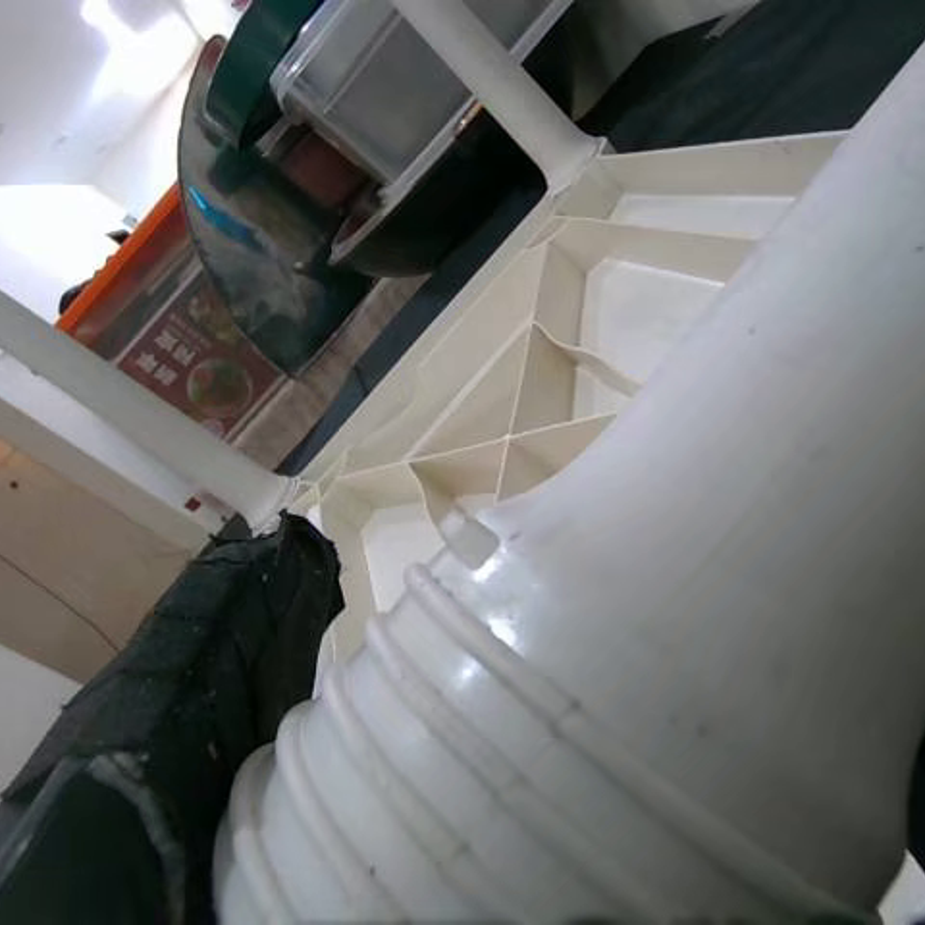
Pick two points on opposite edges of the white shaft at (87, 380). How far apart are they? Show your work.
Actual size: about 3.2 cm
Edges: (75, 400), (101, 360)
Apparent size = sqrt((101 - 75)^2 + (400 - 360)^2) = 48 px
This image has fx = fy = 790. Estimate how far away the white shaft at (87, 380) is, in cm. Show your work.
Depth = focal length * actual size / apparent size = 790 * 3.2 / 48 = 52.7 cm
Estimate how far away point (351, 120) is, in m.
0.729
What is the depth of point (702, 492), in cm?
6.0
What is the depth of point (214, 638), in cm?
6.5
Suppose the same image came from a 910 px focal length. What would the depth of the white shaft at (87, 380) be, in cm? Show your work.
Depth = focal length * actual size / apparent size = 910 * 3.2 / 48 = 60.7 cm
